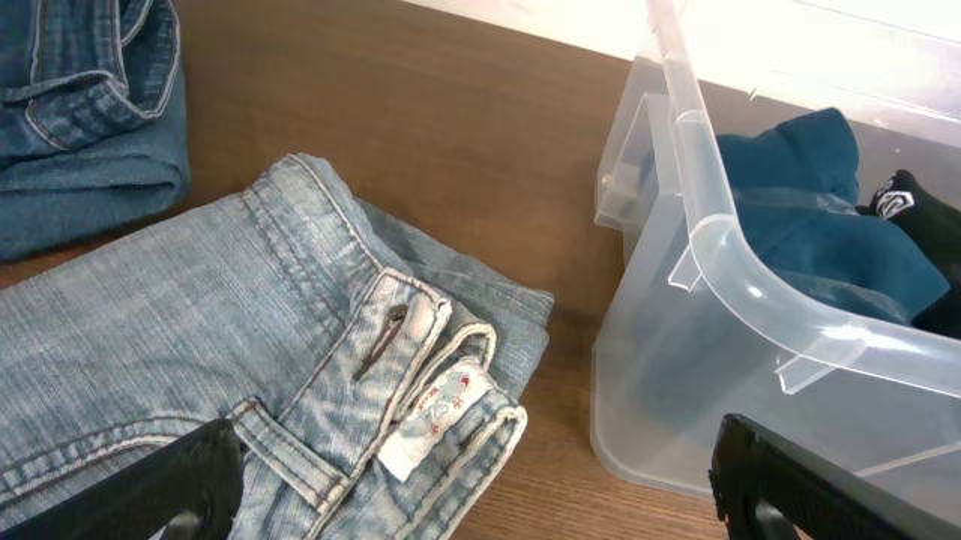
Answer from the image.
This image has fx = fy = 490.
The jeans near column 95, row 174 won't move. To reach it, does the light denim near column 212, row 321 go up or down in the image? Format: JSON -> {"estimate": "up"}
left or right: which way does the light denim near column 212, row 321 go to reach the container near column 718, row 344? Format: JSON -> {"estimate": "right"}
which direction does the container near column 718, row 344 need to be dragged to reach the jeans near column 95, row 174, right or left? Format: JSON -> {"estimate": "left"}
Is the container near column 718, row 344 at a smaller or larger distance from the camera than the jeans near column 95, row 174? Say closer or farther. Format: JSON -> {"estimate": "closer"}
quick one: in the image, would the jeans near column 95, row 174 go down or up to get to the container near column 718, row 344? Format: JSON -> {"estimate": "down"}
